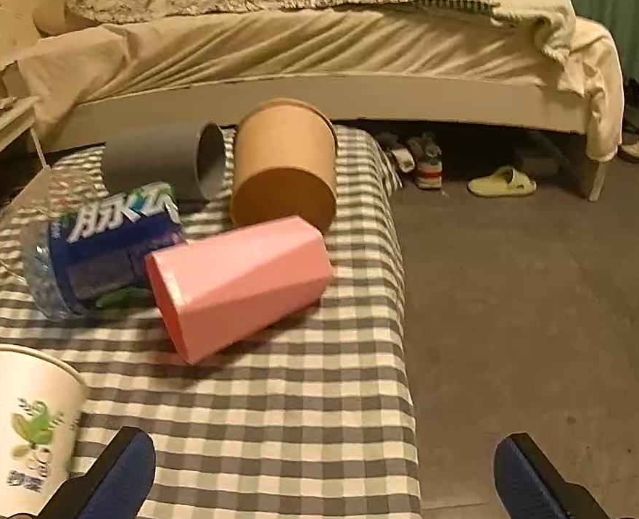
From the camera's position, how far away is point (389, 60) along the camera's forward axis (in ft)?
3.78

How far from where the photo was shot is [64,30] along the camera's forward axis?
1305mm

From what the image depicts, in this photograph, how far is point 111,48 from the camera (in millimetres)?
1120

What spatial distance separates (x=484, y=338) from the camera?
92.1 centimetres

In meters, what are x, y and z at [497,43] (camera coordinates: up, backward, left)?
(0.626, -1.095, -0.497)

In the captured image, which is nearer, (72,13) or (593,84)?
(593,84)

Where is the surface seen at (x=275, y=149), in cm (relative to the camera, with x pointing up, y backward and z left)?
(7.6, -30.2, 3.0)

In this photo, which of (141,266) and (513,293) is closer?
(141,266)

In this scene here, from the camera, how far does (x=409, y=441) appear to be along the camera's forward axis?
20.9cm

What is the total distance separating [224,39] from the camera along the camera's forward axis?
3.658 feet

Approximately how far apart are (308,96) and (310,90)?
0.71 inches

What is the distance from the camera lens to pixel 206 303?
0.22 metres

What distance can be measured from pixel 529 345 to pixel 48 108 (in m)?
1.49

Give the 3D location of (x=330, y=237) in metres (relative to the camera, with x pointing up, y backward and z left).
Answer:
(0.017, -0.342, -0.008)

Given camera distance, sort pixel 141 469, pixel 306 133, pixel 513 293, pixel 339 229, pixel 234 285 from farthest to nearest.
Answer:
pixel 513 293 > pixel 339 229 > pixel 306 133 > pixel 234 285 > pixel 141 469

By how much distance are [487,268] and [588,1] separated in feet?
8.16

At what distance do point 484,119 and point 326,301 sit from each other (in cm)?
114.3

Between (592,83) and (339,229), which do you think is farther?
(592,83)

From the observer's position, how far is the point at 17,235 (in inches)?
14.83

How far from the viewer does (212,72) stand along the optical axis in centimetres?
116.7

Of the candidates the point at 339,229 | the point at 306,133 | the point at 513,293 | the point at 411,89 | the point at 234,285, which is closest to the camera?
the point at 234,285

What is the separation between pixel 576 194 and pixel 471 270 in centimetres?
67.3

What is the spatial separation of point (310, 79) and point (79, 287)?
1.06 metres
